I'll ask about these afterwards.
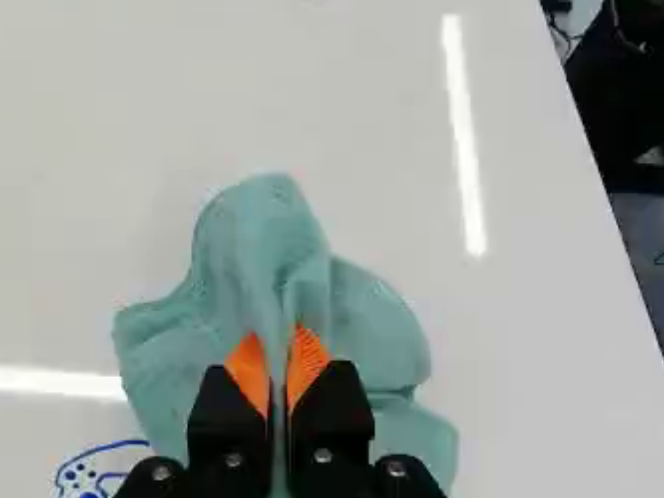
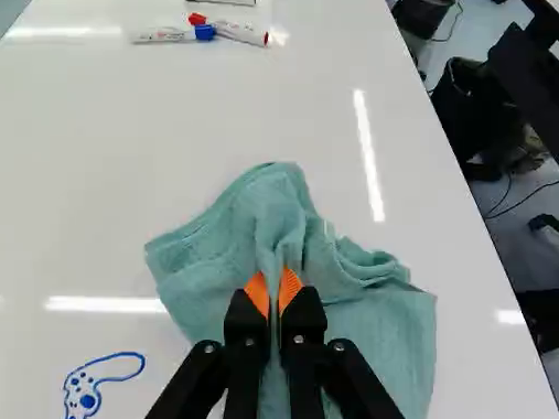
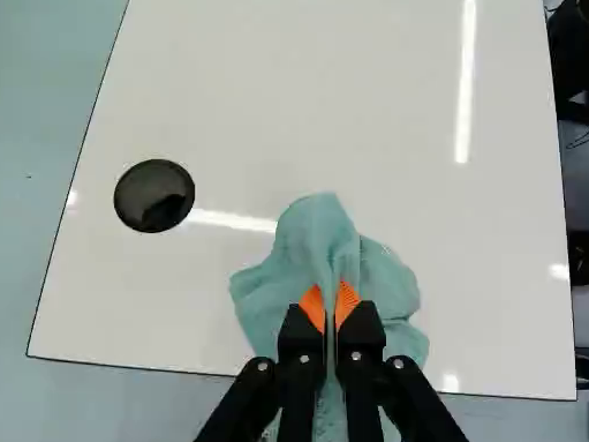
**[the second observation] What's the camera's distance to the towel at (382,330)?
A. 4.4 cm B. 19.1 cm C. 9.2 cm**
B. 19.1 cm

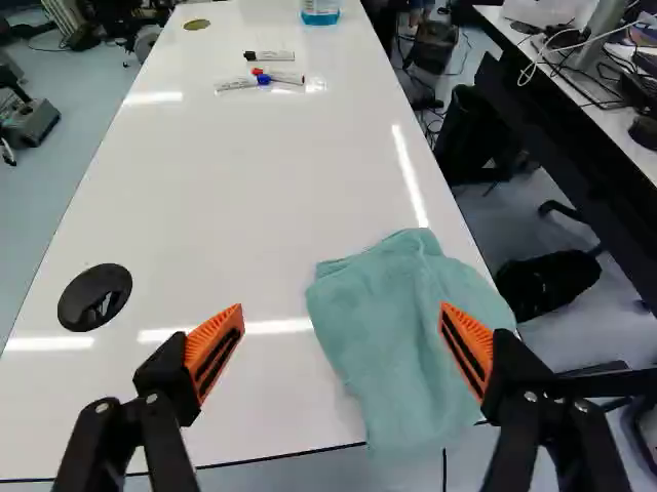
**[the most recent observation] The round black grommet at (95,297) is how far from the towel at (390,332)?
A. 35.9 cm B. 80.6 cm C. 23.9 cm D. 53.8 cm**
A. 35.9 cm

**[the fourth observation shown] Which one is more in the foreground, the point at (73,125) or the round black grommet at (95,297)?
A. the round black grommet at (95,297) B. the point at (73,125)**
A. the round black grommet at (95,297)

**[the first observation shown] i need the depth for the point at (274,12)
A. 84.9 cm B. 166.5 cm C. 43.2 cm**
C. 43.2 cm

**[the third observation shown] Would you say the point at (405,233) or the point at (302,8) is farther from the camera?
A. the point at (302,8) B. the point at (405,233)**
A. the point at (302,8)

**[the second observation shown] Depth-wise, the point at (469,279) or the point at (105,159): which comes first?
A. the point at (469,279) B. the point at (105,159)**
A. the point at (469,279)

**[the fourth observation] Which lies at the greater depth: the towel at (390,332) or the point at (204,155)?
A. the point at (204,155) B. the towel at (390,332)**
A. the point at (204,155)

